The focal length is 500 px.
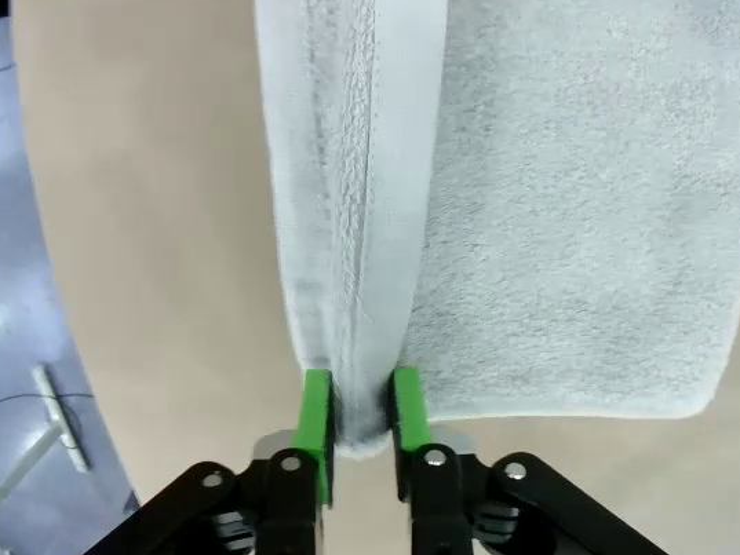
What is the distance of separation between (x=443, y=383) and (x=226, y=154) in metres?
0.111

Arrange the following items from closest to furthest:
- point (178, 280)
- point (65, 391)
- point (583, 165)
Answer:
1. point (583, 165)
2. point (178, 280)
3. point (65, 391)

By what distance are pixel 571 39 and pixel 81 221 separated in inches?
7.69

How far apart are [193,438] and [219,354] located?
5.7 centimetres

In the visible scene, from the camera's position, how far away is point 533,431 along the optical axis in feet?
0.623

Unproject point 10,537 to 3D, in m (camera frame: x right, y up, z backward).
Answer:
(-2.267, -1.669, -2.261)

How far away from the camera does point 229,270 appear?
18.2cm

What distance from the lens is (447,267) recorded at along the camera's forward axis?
0.522ft

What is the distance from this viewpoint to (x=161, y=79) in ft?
0.512

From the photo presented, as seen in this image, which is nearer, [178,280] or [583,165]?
[583,165]

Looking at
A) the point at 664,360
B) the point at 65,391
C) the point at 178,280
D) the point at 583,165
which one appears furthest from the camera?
the point at 65,391

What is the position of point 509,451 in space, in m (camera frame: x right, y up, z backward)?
(0.058, -0.072, -0.194)

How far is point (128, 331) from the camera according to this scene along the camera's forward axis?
0.204 m

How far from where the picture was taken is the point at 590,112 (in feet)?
0.450

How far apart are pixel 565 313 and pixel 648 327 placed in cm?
3.4

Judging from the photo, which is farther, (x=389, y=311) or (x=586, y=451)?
(x=586, y=451)

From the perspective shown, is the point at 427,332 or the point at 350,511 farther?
the point at 350,511

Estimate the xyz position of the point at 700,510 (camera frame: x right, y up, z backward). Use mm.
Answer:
(170, -121, -198)

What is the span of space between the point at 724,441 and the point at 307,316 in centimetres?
19.4

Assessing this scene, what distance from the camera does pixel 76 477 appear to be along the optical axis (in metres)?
1.767

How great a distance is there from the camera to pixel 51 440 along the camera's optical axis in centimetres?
152.8

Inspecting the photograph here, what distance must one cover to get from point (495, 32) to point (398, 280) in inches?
3.13

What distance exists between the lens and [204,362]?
0.664 feet
